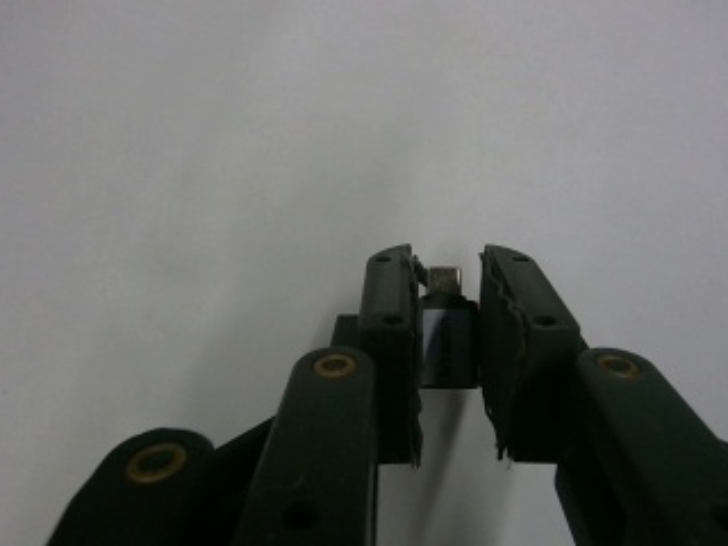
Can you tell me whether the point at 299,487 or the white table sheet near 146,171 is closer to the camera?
The point at 299,487.
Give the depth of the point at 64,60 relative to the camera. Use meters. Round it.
0.16 meters.
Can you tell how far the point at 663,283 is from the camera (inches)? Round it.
5 inches.
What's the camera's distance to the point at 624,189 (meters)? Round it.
0.13 meters.
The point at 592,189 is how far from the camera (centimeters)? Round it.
13 centimeters.
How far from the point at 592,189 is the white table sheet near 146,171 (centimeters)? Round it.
13 centimeters.
